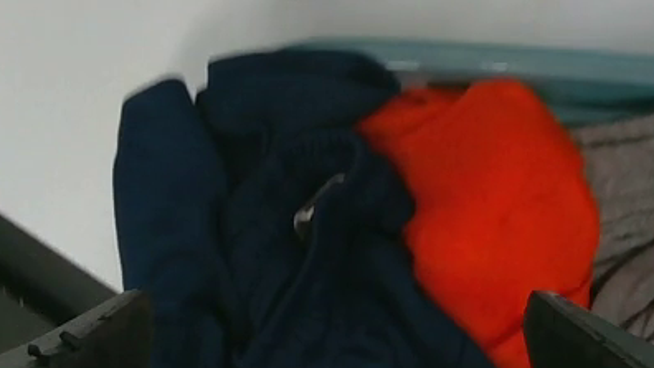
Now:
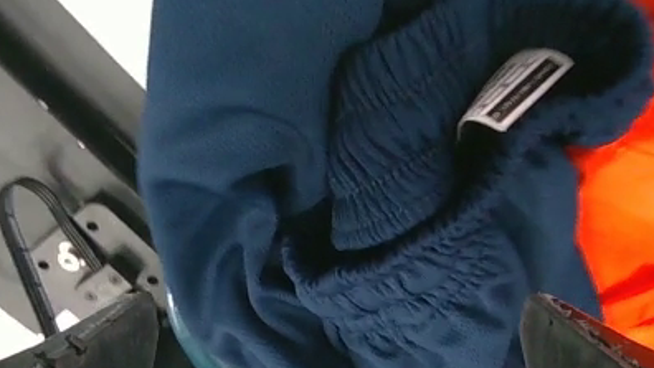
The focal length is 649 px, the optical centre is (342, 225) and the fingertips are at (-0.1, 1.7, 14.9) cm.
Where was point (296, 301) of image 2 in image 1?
out of view
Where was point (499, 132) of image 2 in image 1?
[314, 223]
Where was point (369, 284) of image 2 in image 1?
[280, 344]
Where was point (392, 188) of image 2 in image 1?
[268, 275]
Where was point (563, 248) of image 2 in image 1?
[418, 303]
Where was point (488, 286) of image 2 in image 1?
[362, 330]
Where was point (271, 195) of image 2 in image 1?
[213, 316]
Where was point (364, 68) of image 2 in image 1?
[228, 212]
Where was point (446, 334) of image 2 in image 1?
out of view
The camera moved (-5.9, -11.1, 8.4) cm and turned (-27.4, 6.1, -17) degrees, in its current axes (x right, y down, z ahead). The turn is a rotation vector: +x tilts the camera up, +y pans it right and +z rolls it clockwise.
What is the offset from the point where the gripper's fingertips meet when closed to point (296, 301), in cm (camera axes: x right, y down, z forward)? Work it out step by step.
Match in image 1: out of view, so can't triangulate
Depth ≈ 20.8 cm
Right of the camera = (x - centre x) × depth / focal length = (296 - 342) × 20.8 / 649 = -1.5 cm
Down from the camera = (y - centre y) × depth / focal length = (301 - 225) × 20.8 / 649 = 2.4 cm
From the fingertips = (right, down, depth) - fingertips = (-1.5, 2.4, 20.8) - (-0.1, 1.7, 14.9) = (-1.4, 0.7, 5.9) cm
Between the fingers? no
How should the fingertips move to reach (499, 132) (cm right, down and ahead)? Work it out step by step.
Match in image 1: (314, 223)
Lens distortion: small
Corrected for the turn = (314, 223) rotated by (27.4, -6.1, 17) degrees = (289, -132)
Disparity in y = -132 - 132 = -264 px
Pixels from centre = -132 - 225 = -357 px
Depth = (focal length × move down - pixels from centre × move ahead) / disparity = (649 × (-11.1) - (-357) × 8.4) / (-264) = (-7203.9 - (-2998.8)) / (-264) = -4205.1 / (-264) = 15.9 cm
Right of the camera = (x - centre x) × depth / focal length = (499 - 342) × 15.9 / 649 = 3.8 cm
Down from the camera = (y - centre y) × depth / focal length = (132 - 225) × 15.9 / 649 = -2.3 cm
From the fingertips = (right, down, depth) - fingertips = (3.8, -2.3, 15.9) - (-0.1, 1.7, 14.9) = (3.9, -4.0, 1.0) cm
Between the fingers? no
